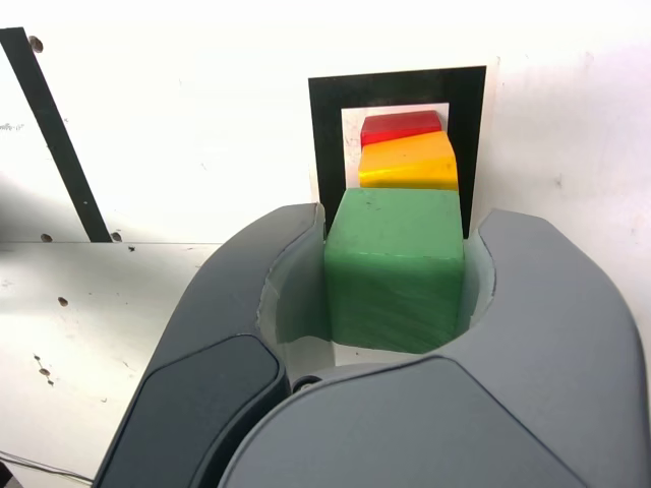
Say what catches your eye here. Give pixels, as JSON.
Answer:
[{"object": "green cube", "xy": [395, 265]}]

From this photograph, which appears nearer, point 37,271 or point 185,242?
point 185,242

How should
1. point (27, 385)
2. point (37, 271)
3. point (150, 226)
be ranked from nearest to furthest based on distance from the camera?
point (150, 226) < point (37, 271) < point (27, 385)

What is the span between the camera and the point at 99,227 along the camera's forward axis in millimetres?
306

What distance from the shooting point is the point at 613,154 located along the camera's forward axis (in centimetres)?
22.3

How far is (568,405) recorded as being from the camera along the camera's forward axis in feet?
0.179

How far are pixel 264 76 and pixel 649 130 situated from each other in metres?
0.216

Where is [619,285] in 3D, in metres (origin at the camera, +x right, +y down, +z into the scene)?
(0.199, 0.027, 0.263)

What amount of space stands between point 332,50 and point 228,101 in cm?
7.0

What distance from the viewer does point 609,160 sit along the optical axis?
22.5 centimetres

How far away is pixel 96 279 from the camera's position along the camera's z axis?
0.335m

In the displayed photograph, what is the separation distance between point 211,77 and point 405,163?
140 mm

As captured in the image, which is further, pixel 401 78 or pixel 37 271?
pixel 37 271

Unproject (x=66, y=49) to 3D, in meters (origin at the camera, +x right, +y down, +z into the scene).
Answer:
(-0.157, -0.120, 0.241)

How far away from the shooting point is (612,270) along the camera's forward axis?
0.850 feet

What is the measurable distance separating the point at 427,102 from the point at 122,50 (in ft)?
0.603

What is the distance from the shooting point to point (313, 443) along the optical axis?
0.053m

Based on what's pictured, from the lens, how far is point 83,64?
0.244 metres
